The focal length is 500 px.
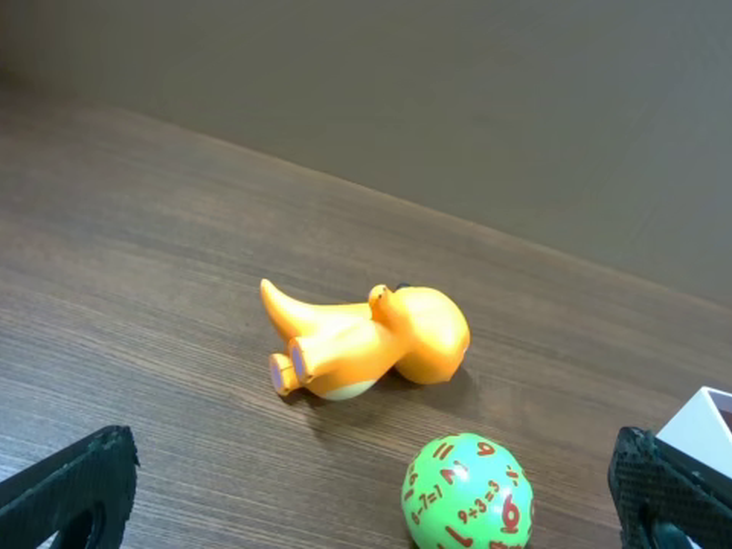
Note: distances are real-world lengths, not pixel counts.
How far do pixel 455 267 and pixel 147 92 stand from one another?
0.441m

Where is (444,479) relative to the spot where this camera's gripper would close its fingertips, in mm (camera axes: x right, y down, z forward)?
(36, 63, 136)

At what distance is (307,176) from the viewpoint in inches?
24.27

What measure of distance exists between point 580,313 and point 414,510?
347mm

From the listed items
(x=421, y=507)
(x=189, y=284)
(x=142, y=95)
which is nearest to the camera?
(x=421, y=507)

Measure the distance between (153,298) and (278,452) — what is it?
0.156 m

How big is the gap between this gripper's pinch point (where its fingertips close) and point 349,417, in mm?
233

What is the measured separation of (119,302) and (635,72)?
21.13 inches

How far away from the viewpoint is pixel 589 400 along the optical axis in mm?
400

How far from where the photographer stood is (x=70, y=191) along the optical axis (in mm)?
451

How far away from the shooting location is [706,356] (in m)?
0.511

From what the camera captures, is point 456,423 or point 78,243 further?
point 78,243

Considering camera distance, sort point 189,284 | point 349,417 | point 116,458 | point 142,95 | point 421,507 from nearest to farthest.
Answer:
point 116,458, point 421,507, point 349,417, point 189,284, point 142,95

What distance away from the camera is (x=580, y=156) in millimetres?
567

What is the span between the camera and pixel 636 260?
0.620m

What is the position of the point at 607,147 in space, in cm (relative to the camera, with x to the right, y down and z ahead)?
(27.6, -14.5, 55.5)

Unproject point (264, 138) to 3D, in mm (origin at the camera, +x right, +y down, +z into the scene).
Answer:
(-127, -172, 626)

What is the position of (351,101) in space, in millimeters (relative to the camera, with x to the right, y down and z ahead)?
(-17, -204, 583)

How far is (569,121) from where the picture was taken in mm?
549

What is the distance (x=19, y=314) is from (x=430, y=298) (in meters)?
0.270

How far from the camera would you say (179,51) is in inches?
23.17

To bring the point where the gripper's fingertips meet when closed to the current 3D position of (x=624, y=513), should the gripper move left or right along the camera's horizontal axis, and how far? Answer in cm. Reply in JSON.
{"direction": "right", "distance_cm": 4.7}

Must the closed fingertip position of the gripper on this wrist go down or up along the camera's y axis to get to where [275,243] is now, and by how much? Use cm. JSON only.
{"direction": "up", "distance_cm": 6.3}

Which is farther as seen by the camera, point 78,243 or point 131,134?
point 131,134

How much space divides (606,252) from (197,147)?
20.63 inches

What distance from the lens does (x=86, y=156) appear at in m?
0.511

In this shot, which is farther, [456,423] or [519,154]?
[519,154]
